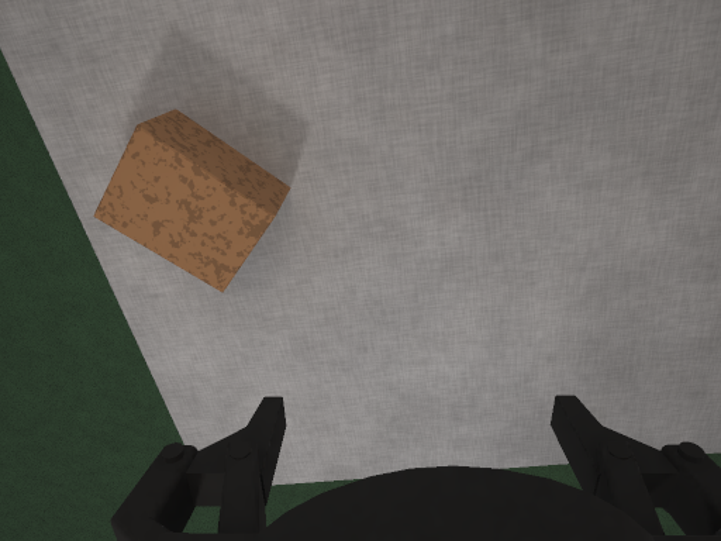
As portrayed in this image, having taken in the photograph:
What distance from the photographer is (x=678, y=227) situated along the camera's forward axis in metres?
0.269

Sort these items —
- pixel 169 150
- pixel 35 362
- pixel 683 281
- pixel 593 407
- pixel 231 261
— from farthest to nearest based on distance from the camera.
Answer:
pixel 35 362, pixel 593 407, pixel 683 281, pixel 231 261, pixel 169 150

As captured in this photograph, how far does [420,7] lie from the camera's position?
221 millimetres

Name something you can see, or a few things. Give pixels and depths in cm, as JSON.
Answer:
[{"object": "box", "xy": [190, 197], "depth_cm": 22.1}]

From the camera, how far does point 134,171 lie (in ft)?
0.707

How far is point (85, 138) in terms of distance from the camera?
10.08 inches

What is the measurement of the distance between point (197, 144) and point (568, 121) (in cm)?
19.3

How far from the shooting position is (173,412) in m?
0.353

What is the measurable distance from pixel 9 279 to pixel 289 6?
152.2cm

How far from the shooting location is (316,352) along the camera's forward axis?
1.055 feet

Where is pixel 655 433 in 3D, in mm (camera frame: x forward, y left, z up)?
(347, -224, -123)

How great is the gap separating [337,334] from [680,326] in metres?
0.227

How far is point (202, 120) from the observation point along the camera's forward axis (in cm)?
24.9

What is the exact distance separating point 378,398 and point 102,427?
1.665m

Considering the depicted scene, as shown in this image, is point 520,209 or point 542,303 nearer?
point 520,209

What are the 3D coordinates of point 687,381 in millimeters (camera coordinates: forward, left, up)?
(323, -231, -78)

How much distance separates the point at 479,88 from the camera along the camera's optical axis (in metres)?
0.237

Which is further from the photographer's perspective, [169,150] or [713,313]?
[713,313]
